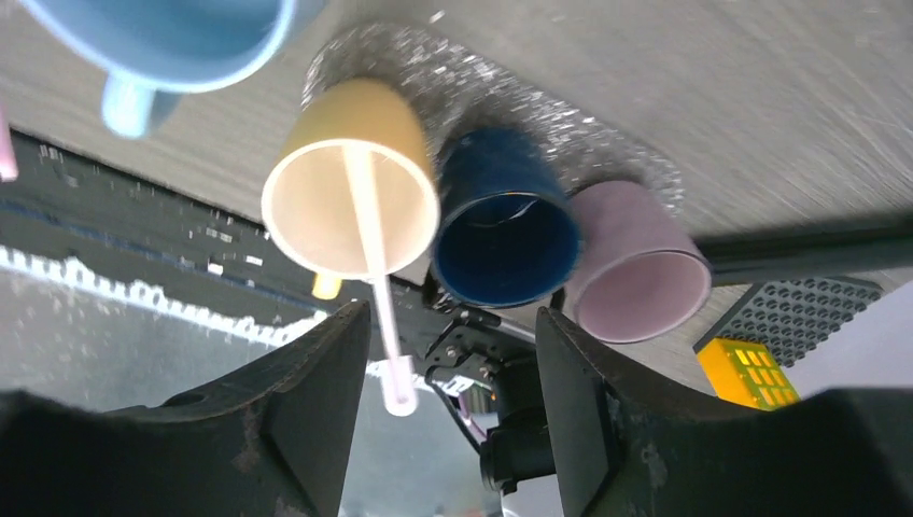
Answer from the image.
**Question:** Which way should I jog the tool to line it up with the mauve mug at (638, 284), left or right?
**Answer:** Relative to the gripper, the mauve mug at (638, 284) is on the right.

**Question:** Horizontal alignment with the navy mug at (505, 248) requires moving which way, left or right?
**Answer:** The navy mug at (505, 248) is positioned to the gripper's right.

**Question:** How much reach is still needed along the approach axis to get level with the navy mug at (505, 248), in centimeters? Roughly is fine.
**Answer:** The forward distance from the fingertips along the tool axis to the navy mug at (505, 248) is 13 centimeters.

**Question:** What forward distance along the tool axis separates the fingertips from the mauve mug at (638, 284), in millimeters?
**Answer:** The fingertips would come level with the mauve mug at (638, 284) after a forward move of 127 millimeters.

